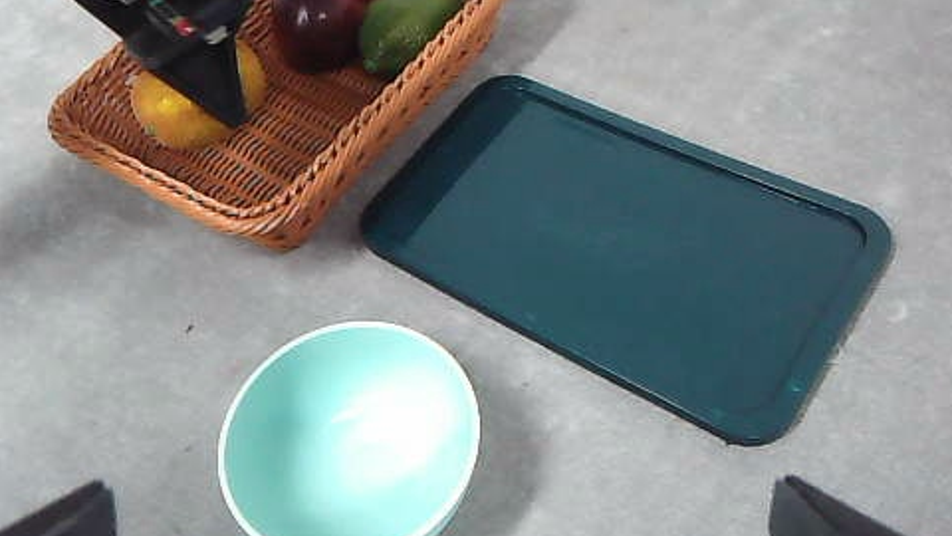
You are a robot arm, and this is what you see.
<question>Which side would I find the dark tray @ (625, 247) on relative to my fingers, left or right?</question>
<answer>right</answer>
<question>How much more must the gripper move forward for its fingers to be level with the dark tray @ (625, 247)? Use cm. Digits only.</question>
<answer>37.5</answer>
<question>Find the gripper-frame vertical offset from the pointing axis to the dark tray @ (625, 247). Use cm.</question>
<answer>8.6 down</answer>
